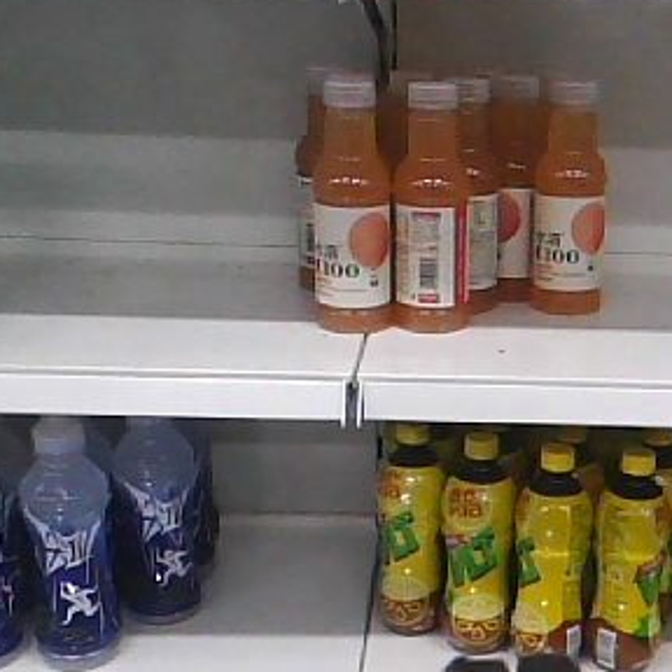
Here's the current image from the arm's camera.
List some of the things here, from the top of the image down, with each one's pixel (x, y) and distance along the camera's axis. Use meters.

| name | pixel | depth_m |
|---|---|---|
| orange sauce bottle | [514, 110] | 1.009 |
| orange sauce bottle | [570, 178] | 0.991 |
| orange sauce bottle | [351, 178] | 0.914 |
| orange sauce bottle | [432, 190] | 0.922 |
| blue bottle | [155, 472] | 1.036 |
| blue bottle | [64, 495] | 0.961 |

